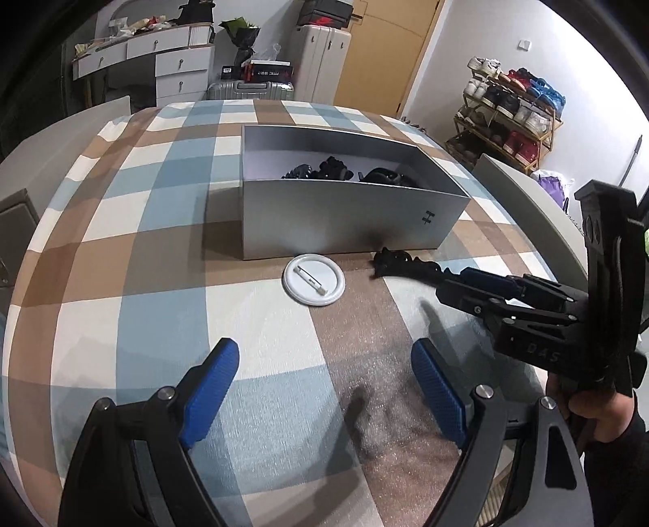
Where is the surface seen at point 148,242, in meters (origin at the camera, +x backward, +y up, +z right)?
(-0.158, 0.027, -0.138)

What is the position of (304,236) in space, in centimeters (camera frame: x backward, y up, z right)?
(-16.7, 2.7, -1.4)

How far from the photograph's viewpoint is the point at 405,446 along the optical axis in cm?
11.4

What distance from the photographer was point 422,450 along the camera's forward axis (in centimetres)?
11.3

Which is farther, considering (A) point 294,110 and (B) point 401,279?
(A) point 294,110

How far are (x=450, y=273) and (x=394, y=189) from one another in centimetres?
8.9

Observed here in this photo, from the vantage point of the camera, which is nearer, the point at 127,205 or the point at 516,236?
the point at 127,205

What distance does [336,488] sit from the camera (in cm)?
9.4

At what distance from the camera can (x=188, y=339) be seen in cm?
12.6

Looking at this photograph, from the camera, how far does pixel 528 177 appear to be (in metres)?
0.502

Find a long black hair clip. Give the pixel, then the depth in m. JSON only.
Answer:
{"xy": [406, 262], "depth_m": 0.187}

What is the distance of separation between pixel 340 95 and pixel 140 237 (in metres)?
2.263

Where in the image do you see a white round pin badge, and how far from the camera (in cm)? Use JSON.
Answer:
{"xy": [313, 279], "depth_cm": 16.7}

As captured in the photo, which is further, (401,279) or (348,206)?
(401,279)

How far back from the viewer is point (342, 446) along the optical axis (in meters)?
0.109

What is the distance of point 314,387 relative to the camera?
128 millimetres

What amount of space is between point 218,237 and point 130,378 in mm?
119

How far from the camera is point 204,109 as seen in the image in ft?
1.165

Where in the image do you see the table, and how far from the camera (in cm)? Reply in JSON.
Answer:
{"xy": [141, 251], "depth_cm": 15.1}

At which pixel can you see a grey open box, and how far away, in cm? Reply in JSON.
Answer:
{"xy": [348, 218], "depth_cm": 16.4}

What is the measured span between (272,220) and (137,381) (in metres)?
0.127

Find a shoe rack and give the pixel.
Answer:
(510, 109)

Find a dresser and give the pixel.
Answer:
(163, 64)
